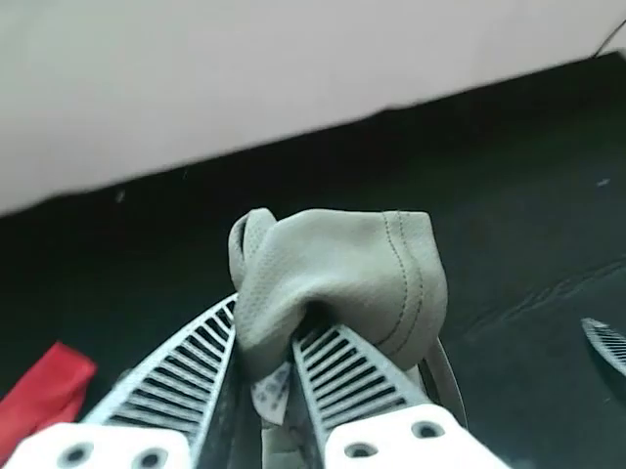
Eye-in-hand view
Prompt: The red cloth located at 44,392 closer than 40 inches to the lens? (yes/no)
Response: yes

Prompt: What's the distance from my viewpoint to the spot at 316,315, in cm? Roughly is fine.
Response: 11 centimeters

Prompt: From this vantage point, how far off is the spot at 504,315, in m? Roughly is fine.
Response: 0.46 meters

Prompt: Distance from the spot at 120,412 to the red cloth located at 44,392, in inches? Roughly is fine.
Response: 17 inches

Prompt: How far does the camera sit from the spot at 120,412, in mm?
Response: 81 millimeters

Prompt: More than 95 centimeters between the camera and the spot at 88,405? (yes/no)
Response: no

